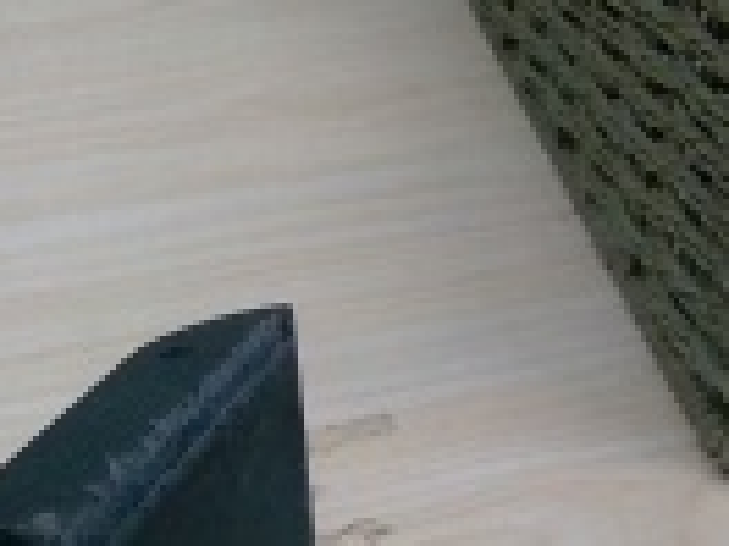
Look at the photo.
Operator: For this image, determine the depth of the point at (405, 57).
Robot: I'd say 366 mm.
Operator: From the camera, how far is the point at (483, 41)?
Robot: Somewhere near 371 mm.
Operator: From the camera's point of view, is the point at (704, 2) more than 500 mm away? Write 1 for yes and 0 for no.
Robot: 0
Operator: How far back is the point at (538, 91) relative to the point at (698, 405), as seen by the camera?
Robot: About 86 mm.
Operator: Where along the depth axis is the point at (538, 311), counting from the camera?
Robot: Roughly 273 mm.
Operator: how far away is the point at (416, 223) from the camera in this shot
Robot: It's about 303 mm away.
Operator: How far apart, point to point, are the point at (538, 311) and the point at (483, 41)?
Robot: approx 126 mm
